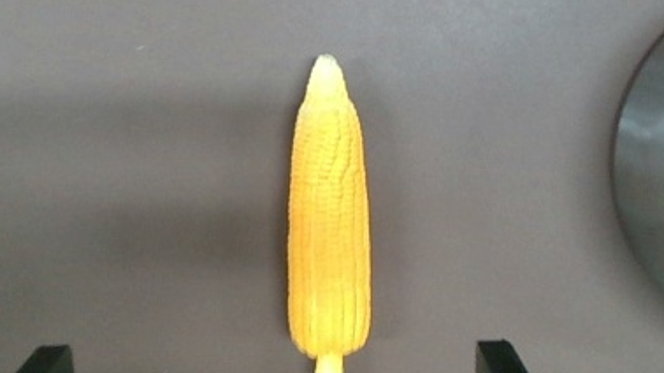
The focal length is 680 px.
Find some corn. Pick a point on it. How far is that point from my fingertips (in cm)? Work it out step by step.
Where the fingertips would meet: at (277, 352), depth ≈ 16.4 cm
Corn: at (331, 208), depth ≈ 37.8 cm
Ahead = object depth − fingertip depth = 37.8 − 16.4 = 21.4 cm
Right of the fingertips ≈ 1.6 cm
Down from the fingertips ≈ -0.2 cm
Total distance = √(ahead² + right² + down²) = √(21.4² + 1.6² + (-0.2)²) = 21.5 cm
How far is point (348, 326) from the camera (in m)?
0.385
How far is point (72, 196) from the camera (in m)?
0.424
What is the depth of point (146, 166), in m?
0.421
